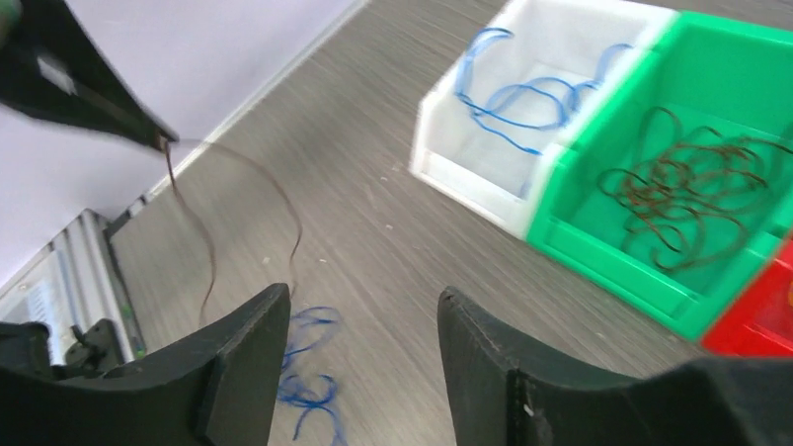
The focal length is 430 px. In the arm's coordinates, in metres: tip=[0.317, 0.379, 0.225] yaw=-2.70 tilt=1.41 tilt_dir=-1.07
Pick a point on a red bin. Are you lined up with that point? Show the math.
Red bin: at (755, 336)
Spot straight below the gripper: (468, 396)
Offset right in the image ≈ 0.167 m
Offset up in the image ≈ 0.011 m
Image right, in the arm's axes = (cos(yaw), sin(yaw)) = (cos(-2.70), sin(-2.70)) = (-0.904, -0.427)
Image up, in the arm's axes = (-sin(yaw), cos(yaw)) = (0.427, -0.904)
Move = offset right × image right + offset up × image up = 0.167 × (-0.904, -0.427) + 0.011 × (0.427, -0.904) = (-0.146, -0.081) m
Goal = tip + move = (0.317, 0.379) + (-0.146, -0.081) = (0.171, 0.298) m
Length of the move = √((-0.146)² + (-0.081)²) = 0.167 m
Lined up (within 0.02 m)? 0.167 ≥ 0.02, so no
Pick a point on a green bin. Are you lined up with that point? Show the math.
Green bin: at (597, 257)
Spot straight below the gripper: (468, 396)
Offset right in the image ≈ 0.104 m
Offset up in the image ≈ 0.073 m
Image right, in the arm's axes = (cos(yaw), sin(yaw)) = (cos(-2.70), sin(-2.70)) = (-0.904, -0.427)
Image up, in the arm's axes = (-sin(yaw), cos(yaw)) = (0.427, -0.904)
Move = offset right × image right + offset up × image up = 0.104 × (-0.904, -0.427) + 0.073 × (0.427, -0.904) = (-0.063, -0.110) m
Goal = tip + move = (0.317, 0.379) + (-0.063, -0.110) = (0.254, 0.269) m
Length of the move = √((-0.063)² + (-0.110)²) = 0.127 m
Lined up (within 0.02 m)? 0.127 ≥ 0.02, so no
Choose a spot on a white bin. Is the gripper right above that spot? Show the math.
White bin: at (469, 178)
Spot straight below the gripper: (468, 396)
Offset right in the image ≈ 0.030 m
Offset up in the image ≈ 0.157 m
Image right, in the arm's axes = (cos(yaw), sin(yaw)) = (cos(-2.70), sin(-2.70)) = (-0.904, -0.427)
Image up, in the arm's axes = (-sin(yaw), cos(yaw)) = (0.427, -0.904)
Move = offset right × image right + offset up × image up = 0.030 × (-0.904, -0.427) + 0.157 × (0.427, -0.904) = (0.040, -0.155) m
Goal = tip + move = (0.317, 0.379) + (0.040, -0.155) = (0.357, 0.224) m
Length of the move = √(0.040² + (-0.155)²) = 0.160 m
Lined up (within 0.02 m)? 0.160 ≥ 0.02, so no
